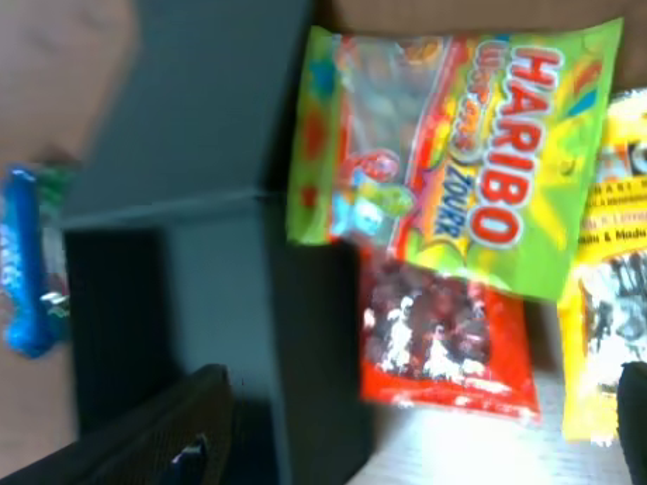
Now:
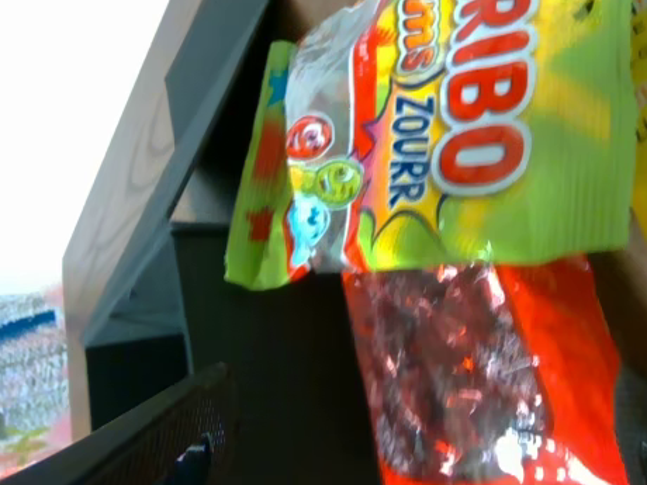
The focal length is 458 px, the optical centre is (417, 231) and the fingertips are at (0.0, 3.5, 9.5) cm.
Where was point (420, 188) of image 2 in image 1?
[457, 231]
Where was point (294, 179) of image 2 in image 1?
[364, 189]
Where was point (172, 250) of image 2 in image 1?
[254, 209]
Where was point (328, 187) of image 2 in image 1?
[386, 202]
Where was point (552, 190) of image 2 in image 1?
[531, 261]
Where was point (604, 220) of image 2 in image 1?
[552, 286]
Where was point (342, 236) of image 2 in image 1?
[390, 236]
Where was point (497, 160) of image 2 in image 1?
[503, 231]
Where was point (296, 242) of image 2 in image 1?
[336, 218]
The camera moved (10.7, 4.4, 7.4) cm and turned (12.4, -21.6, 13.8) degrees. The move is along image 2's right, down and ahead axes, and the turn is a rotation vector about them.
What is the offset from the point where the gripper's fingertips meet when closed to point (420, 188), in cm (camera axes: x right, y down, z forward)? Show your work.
In image 1: (457, 231)
Lens distortion: small
Without the rotation = (457, 231) rotated by (-12.4, 21.6, -13.8) degrees = (660, 304)
Disparity in x = 660 − 420 = 240 px
Pixels from centre = 660 − 417 = 243 px
Depth = (focal length × move right − pixels from centre × move ahead) / disparity = (458 × 10.7 − 243 × 7.4) / 240 = (4900.6 − 1798.2) / 240 = 3102.4 / 240 = 12.9 cm
Right of the camera = (x − centre x) × depth / focal length = (420 − 417) × 12.9 / 458 = 0.1 cm
Down from the camera = (y − centre y) × depth / focal length = (188 − 231) × 12.9 / 458 = -1.2 cm
From the fingertips = (right, down, depth) − fingertips = (0.1, -1.2, 12.9) − (0.0, 3.5, 9.5) = (0.1, -4.7, 3.4) cm
If I closed now, would that point be between the fingertips? no
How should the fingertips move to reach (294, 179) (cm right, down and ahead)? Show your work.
In image 1: (364, 189)
Lens distortion: small
Without the rotation = (364, 189) rotated by (-12.4, 21.6, -13.8) degrees = (542, 282)
Disparity in x = 542 − 294 = 248 px
Pixels from centre = 542 − 417 = 125 px
Depth = (focal length × move right − pixels from centre × move ahead) / disparity = (458 × 10.7 − 125 × 7.4) / 248 = (4900.6 − 925) / 248 = 3975.6 / 248 = 16.0 cm
Right of the camera = (x − centre x) × depth / focal length = (294 − 417) × 16.0 / 458 = -4.3 cm
Down from the camera = (y − centre y) × depth / focal length = (179 − 231) × 16.0 / 458 = -1.8 cm
From the fingertips = (right, down, depth) − fingertips = (-4.3, -1.8, 16.0) − (0.0, 3.5, 9.5) = (-4.3, -5.3, 6.5) cm
If I closed now, would that point be between the fingertips? no
